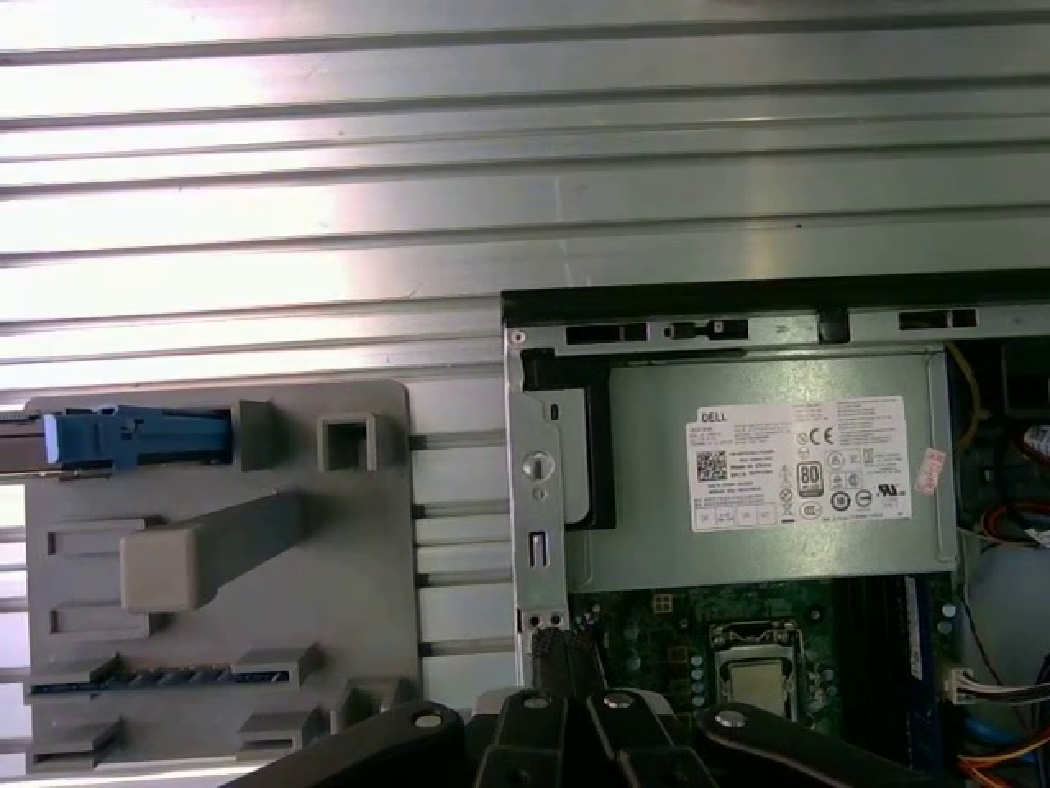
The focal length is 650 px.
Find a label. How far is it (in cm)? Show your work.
Location: (804, 463)
Endpoints: (689, 470), (906, 456)
Size in the image = √((906 - 689)² + (470 - 456)²) = 217 px
Actual size ≈ 7.6 cm
Distance from the camera = focal length · actual size / size in the image = 650 · 7.6 / 217 = 22.8 cm
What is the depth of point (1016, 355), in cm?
22.5
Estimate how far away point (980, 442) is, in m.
0.358
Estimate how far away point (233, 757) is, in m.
0.361
